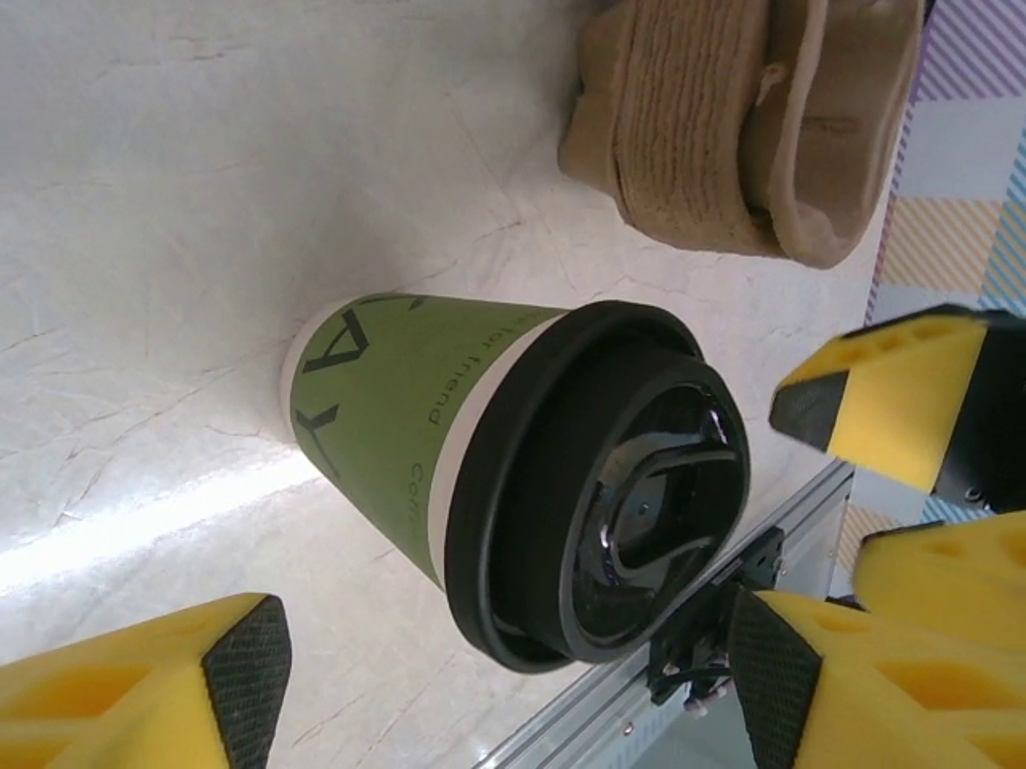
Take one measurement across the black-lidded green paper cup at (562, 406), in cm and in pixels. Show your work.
True size ≈ 8.1 cm
Edges: (401, 548), (668, 314)
Size in pixels = √((668 - 401)² + (548 - 314)²) = 355 px
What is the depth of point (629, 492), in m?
0.128
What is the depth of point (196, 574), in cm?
19.7
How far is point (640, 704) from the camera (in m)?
0.461
